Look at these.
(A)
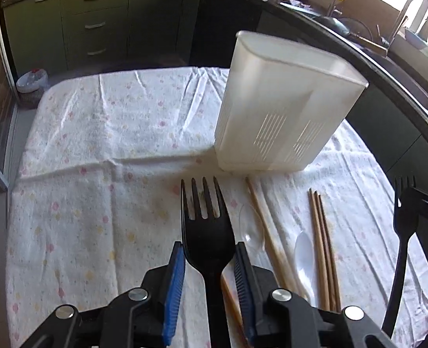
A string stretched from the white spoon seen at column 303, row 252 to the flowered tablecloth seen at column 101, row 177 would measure 25.0 centimetres.
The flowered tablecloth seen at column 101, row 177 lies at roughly 26.0 centimetres from the camera.
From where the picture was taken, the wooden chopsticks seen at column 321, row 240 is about 26.4 centimetres away.
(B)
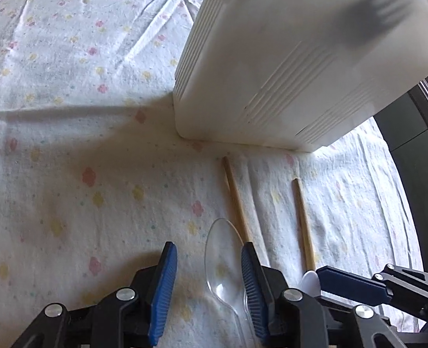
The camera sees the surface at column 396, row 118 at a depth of 47.9 centimetres.
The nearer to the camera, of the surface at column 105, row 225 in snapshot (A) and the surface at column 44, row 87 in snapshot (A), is the surface at column 105, row 225 in snapshot (A).
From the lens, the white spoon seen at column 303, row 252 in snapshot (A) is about 25.2 centimetres away.
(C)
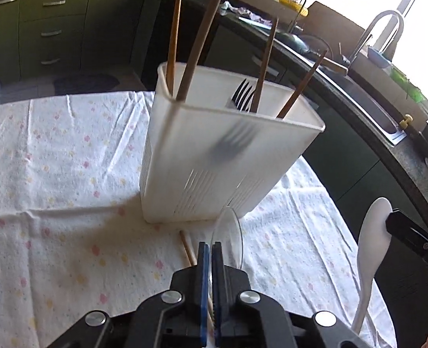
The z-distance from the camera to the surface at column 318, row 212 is 36.7 centimetres.
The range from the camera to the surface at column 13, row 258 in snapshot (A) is 17.7 centimetres.
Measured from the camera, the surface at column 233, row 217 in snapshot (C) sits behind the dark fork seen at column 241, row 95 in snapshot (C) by 7.0 centimetres.
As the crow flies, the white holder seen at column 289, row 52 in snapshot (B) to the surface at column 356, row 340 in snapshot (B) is 11.5 centimetres.
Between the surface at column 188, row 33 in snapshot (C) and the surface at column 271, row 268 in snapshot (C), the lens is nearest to the surface at column 271, row 268 in snapshot (C).
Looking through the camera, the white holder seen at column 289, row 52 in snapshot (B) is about 9.5 centimetres away.
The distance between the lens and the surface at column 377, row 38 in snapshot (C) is 90.8 centimetres.
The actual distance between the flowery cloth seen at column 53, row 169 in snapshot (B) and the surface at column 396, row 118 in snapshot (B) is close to 68.2 centimetres.
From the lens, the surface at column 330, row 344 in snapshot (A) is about 5.7 centimetres away.
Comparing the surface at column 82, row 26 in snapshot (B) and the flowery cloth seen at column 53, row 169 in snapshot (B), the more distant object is the surface at column 82, row 26 in snapshot (B).
